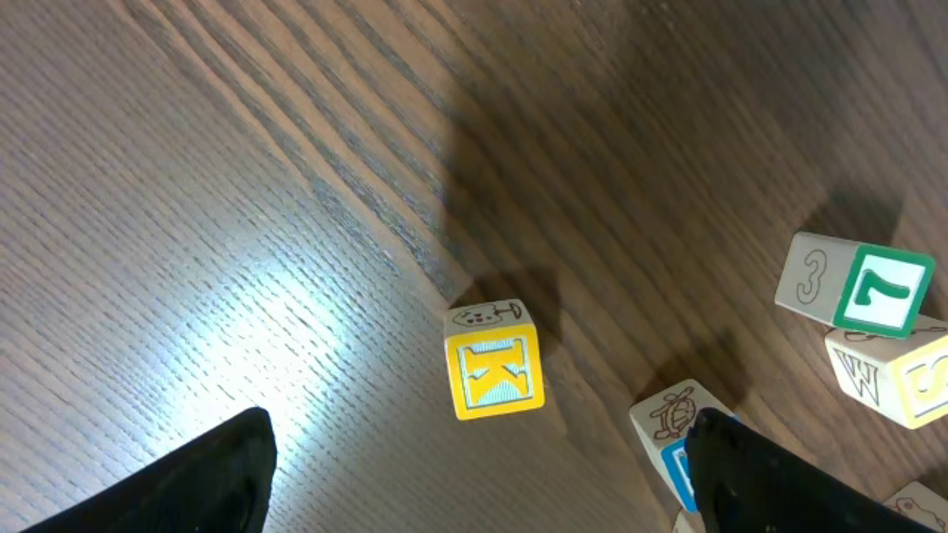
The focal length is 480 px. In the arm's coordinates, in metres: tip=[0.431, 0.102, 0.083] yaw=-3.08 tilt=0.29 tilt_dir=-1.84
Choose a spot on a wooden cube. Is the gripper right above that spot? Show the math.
Wooden cube: at (492, 347)
Where the gripper would land: (456, 339)
Error right in the picture ≈ 0.012 m
Error up in the picture ≈ -0.003 m
Picture right, in the arm's axes = (cos(yaw), sin(yaw)) = (cos(-3.08), sin(-3.08)) = (-0.998, -0.062)
Picture up, in the arm's axes = (-sin(yaw), cos(yaw)) = (0.062, -0.998)
Move = error right · picture right + error up · picture up = 0.012 · (-0.998, -0.062) + (-0.003) · (0.062, -0.998) = (-0.012, 0.002) m
Target = tip + move = (0.431, 0.102) + (-0.012, 0.002) = (0.419, 0.104) m
Distance to move = √((-0.012)² + 0.002²) = 0.012 m
Lined up (within 0.02 m)? 0.012 < 0.02, so yes
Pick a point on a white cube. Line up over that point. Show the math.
White cube: at (662, 415)
Where the gripper would land: (456, 339)
Error right in the picture ≈ 0.080 m
Error up in the picture ≈ -0.038 m
Picture right, in the arm's axes = (cos(yaw), sin(yaw)) = (cos(-3.08), sin(-3.08)) = (-0.998, -0.062)
Picture up, in the arm's axes = (-sin(yaw), cos(yaw)) = (0.062, -0.998)
Move = error right · picture right + error up · picture up = 0.080 · (-0.998, -0.062) + (-0.038) · (0.062, -0.998) = (-0.082, 0.033) m
Target = tip + move = (0.431, 0.102) + (-0.082, 0.033) = (0.349, 0.135) m
Distance to move = √((-0.082)² + 0.033²) = 0.088 m
Lined up already (within 0.02 m)? 0.088 ≥ 0.02, so no
